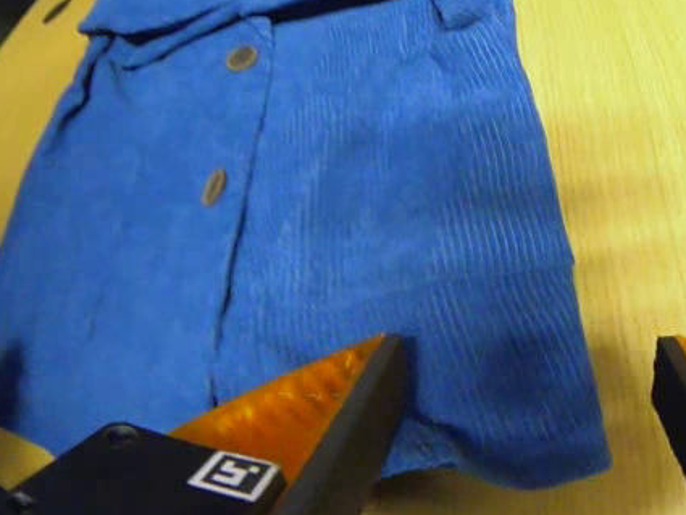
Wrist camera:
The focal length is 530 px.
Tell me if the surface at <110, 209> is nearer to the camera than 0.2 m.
No
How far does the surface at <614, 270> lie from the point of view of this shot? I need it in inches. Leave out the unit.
7.1
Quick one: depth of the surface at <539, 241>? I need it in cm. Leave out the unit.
18.6
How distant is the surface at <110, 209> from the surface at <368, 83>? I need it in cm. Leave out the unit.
18.3
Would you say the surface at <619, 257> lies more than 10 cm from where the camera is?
Yes
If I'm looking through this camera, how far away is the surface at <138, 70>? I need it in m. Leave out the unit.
0.363
